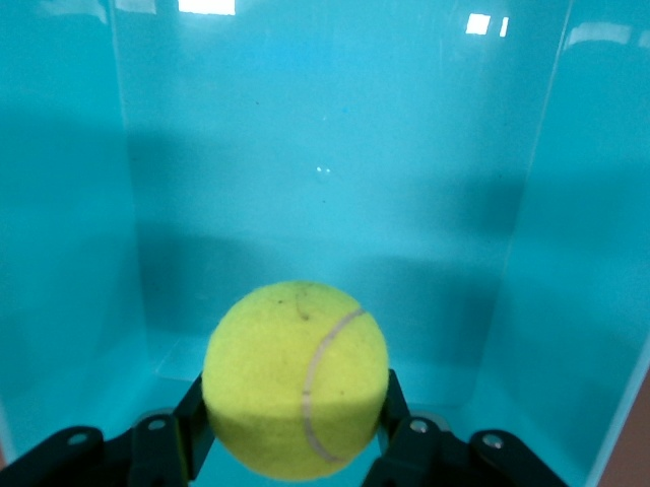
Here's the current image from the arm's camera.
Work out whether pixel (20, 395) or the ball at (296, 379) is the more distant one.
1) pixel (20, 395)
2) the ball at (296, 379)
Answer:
1
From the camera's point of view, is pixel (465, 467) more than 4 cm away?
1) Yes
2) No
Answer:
1
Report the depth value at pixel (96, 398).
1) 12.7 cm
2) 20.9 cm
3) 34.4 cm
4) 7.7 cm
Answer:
2
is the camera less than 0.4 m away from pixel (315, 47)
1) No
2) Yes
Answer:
2
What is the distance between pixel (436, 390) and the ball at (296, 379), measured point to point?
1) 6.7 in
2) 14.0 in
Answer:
1
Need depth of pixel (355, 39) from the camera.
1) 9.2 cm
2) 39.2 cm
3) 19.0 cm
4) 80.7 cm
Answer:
3
